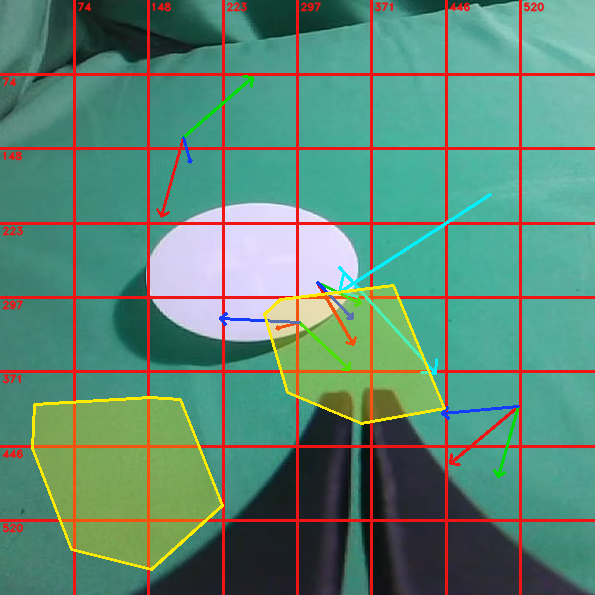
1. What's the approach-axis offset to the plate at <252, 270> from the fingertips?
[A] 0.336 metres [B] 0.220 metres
[B]
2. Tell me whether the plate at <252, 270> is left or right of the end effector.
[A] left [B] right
[A]
